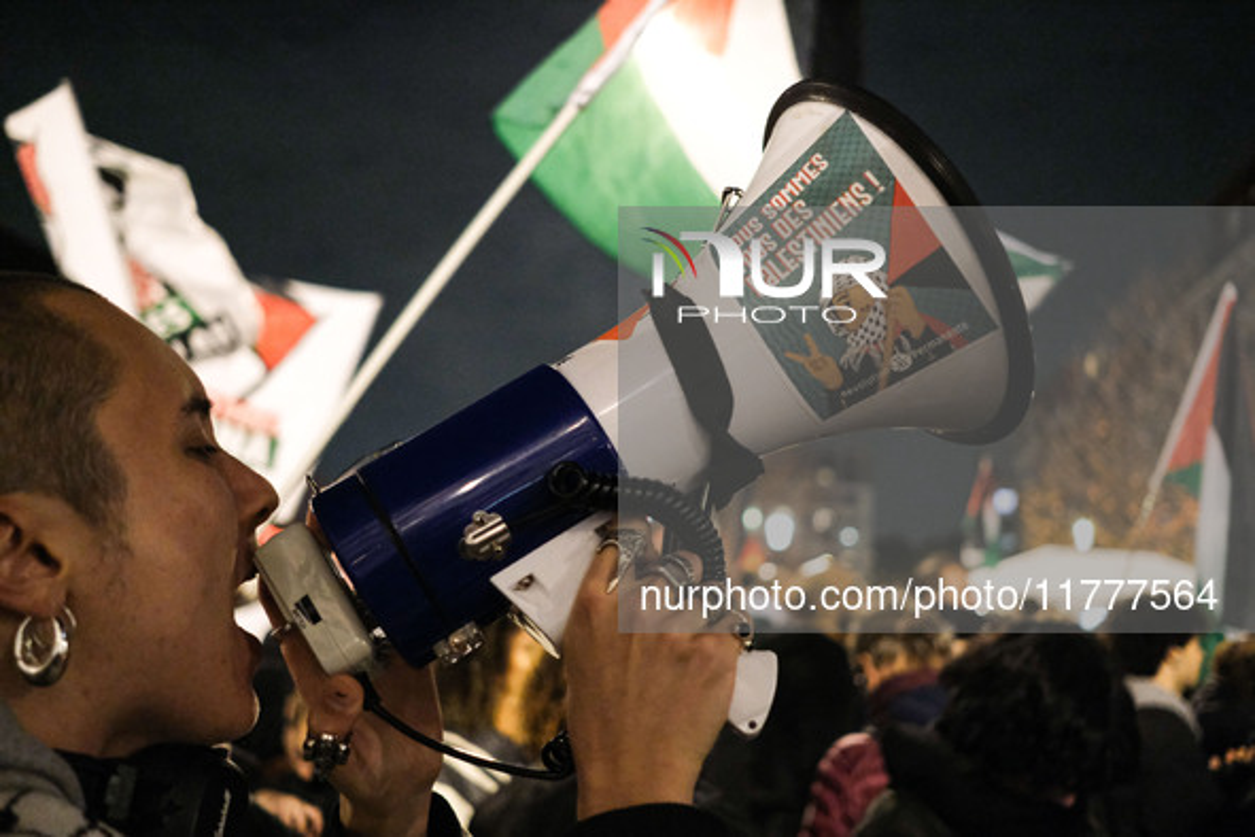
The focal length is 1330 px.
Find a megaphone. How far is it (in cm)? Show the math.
Position in the image: (684, 396)
Edges: (302, 631), (977, 211)
Size in the image = √((977 − 302)² + (631 − 211)²) = 795 px
Physical size ≈ 32.8 cm
Distance = focal length × physical size / size in the image = 1330 × 32.8 / 795 = 54.9 cm
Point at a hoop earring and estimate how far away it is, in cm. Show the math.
Position in the image: (43, 646)
Edges: (28, 682), (62, 608)
Size in the image = √((62 − 28)² + (682 − 608)²) = 81 px
Physical size ≈ 2.9 cm
Distance = focal length × physical size / size in the image = 1330 × 2.9 / 81 = 47.6 cm
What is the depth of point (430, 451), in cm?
54.6
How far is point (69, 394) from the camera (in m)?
0.489
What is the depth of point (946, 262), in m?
0.535
